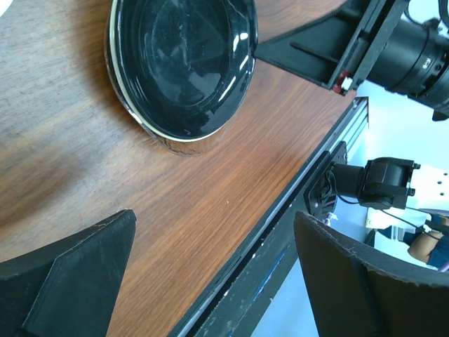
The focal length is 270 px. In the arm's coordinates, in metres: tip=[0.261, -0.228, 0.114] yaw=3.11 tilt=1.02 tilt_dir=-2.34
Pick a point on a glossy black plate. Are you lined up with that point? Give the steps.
Glossy black plate: at (181, 53)
Going straight down, the gripper lands at: (118, 186)
Offset right in the picture: about 0.045 m
Offset up in the picture: about 0.105 m
Picture right, in the arm's axes = (cos(yaw), sin(yaw)) = (cos(3.11), sin(3.11)) = (-1.000, 0.032)
Picture up, in the arm's axes = (-sin(yaw), cos(yaw)) = (-0.032, -1.000)
Move = offset right * picture right + offset up * picture up = 0.045 * (-1.000, 0.032) + 0.105 * (-0.032, -1.000) = (-0.048, -0.104) m
Target = tip + move = (0.261, -0.228) + (-0.048, -0.104) = (0.213, -0.332) m
Length of the move = sqrt((-0.048)^2 + (-0.104)^2) = 0.115 m
Lined up (within 0.02 m)? 0.115 >= 0.02, so no
